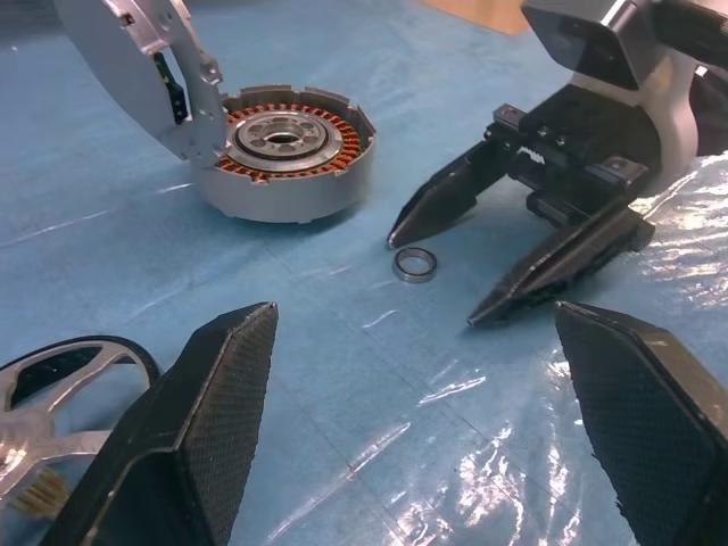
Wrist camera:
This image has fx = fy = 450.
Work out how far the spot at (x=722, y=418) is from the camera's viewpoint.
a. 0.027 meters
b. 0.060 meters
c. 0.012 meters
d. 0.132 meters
b
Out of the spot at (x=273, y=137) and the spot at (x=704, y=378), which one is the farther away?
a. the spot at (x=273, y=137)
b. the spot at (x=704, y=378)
a
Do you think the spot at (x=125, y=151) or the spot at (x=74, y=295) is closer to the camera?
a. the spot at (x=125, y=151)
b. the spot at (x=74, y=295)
b
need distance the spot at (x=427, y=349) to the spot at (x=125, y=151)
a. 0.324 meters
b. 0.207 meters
b
